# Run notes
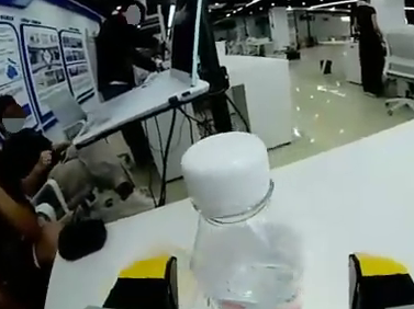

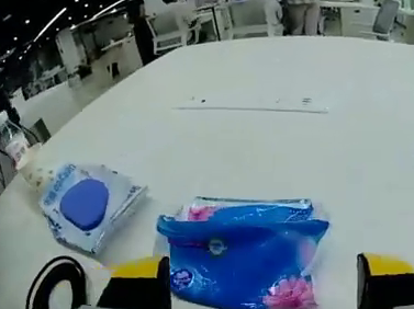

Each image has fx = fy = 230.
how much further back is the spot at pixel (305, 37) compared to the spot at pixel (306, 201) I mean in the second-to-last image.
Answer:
14.6 feet
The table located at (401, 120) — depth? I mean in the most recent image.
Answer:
0.8 feet
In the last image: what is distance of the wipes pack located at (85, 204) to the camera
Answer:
0.9 feet
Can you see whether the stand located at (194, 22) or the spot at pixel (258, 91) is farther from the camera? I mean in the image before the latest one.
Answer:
the spot at pixel (258, 91)
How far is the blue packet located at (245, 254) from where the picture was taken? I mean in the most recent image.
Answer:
0.5 feet
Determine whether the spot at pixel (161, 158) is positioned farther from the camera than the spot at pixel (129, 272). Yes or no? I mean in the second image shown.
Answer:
yes
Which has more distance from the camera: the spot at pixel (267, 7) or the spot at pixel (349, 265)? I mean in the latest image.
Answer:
the spot at pixel (267, 7)
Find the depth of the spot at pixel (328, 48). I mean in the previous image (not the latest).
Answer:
13.4 feet
